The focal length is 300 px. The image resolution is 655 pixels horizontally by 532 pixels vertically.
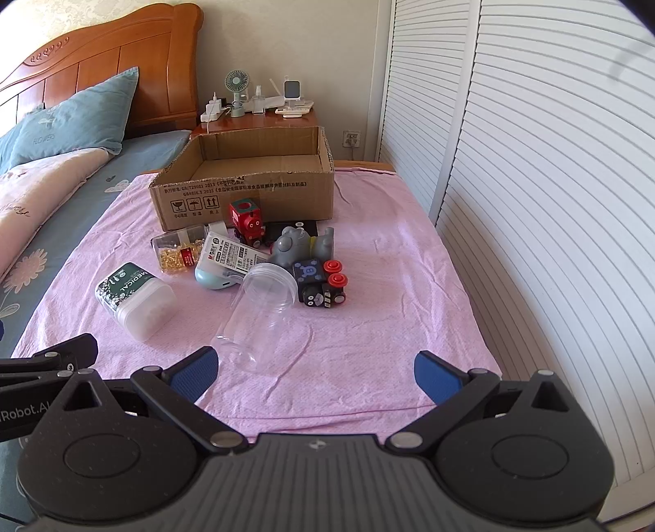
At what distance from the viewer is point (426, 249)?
38.2cm

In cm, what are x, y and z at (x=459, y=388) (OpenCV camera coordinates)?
(4.8, 3.6, 9.1)

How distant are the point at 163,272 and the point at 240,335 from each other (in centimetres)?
14.8

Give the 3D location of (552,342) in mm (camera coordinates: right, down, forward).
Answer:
(372, 97, 369)

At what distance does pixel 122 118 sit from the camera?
35.36 inches

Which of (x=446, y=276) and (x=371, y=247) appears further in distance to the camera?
(x=371, y=247)

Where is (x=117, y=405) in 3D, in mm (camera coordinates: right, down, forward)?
(-50, 31, 60)

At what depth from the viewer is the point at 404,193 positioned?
19.80 inches

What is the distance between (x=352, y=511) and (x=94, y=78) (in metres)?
1.635

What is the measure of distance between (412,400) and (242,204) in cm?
30.0

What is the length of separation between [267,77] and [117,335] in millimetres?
1329

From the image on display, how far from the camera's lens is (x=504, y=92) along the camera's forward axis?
41.2cm

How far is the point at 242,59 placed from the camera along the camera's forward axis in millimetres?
1083

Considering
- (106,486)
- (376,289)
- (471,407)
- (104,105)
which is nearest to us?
(106,486)

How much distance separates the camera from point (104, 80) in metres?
0.890

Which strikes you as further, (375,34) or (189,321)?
(375,34)

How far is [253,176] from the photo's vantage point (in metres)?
0.364

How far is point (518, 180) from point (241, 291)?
0.492 m

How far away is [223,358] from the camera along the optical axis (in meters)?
0.266

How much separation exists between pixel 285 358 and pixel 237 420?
7.2 cm

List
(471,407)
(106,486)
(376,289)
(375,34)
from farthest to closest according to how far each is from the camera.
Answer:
(375,34) > (376,289) > (471,407) > (106,486)

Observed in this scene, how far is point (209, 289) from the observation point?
1.083 ft

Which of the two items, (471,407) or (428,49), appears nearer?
(471,407)
